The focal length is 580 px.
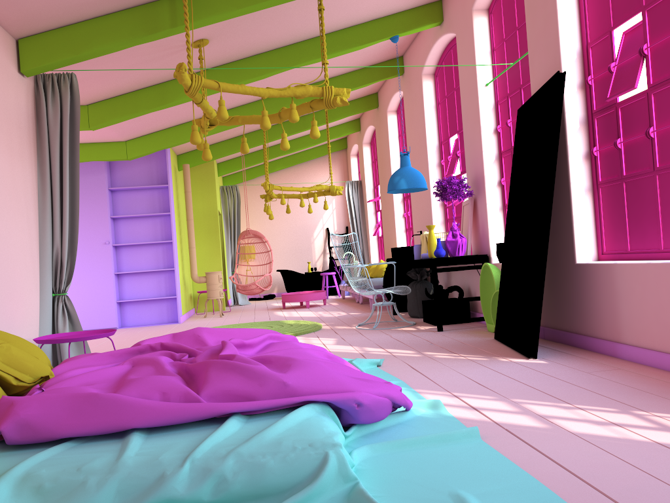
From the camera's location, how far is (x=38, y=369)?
3.00m

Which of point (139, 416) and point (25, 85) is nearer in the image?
point (139, 416)

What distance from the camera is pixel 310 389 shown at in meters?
2.62

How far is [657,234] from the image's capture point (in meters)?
4.12

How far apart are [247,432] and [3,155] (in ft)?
11.3

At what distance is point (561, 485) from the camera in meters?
2.11

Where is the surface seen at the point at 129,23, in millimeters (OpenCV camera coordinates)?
(-1780, -2030, 5019)

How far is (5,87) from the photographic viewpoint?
462 cm

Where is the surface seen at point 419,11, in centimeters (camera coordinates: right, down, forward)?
(108, -317, 746)

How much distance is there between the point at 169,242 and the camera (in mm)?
9817

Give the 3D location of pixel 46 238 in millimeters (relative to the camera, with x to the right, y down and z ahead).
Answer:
(-2541, -172, 5116)

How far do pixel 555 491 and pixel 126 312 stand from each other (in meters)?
8.93

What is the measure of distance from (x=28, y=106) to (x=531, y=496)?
503 cm

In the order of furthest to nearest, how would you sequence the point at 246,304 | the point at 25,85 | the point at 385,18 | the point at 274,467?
the point at 246,304
the point at 385,18
the point at 25,85
the point at 274,467

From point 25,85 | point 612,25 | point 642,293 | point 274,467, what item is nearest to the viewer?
point 274,467

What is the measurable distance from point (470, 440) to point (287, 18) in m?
5.23

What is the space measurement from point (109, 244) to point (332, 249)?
23.1ft

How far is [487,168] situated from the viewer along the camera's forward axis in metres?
6.57

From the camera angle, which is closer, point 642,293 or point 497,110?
point 642,293

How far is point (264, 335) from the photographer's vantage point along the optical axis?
139 inches

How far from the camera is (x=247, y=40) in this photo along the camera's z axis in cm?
663

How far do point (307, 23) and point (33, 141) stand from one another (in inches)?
131

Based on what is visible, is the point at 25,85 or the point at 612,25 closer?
the point at 612,25
